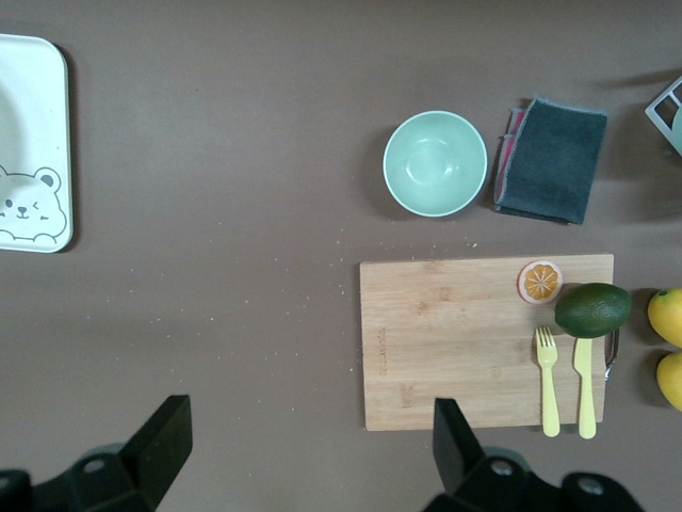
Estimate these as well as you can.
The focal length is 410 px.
**Question:** How far past the fingertips, in the pointing direction, is the wooden cutting board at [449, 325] in centimetres?
**Answer:** 37.3

**Question:** How far is the wooden cutting board displaced sideways from the gripper fingers in centimetres? Positive means right.
**Answer:** +15.4

